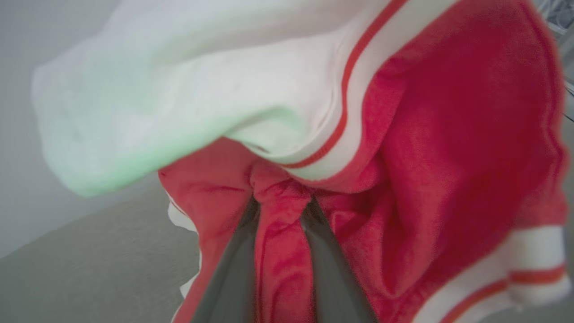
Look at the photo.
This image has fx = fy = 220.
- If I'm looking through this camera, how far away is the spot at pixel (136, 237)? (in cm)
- 29 centimeters
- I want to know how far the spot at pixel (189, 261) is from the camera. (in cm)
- 27 centimeters
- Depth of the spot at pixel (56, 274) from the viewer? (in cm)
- 26 centimeters
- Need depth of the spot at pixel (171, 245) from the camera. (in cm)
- 28 centimeters
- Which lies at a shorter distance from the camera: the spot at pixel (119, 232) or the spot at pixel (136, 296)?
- the spot at pixel (136, 296)
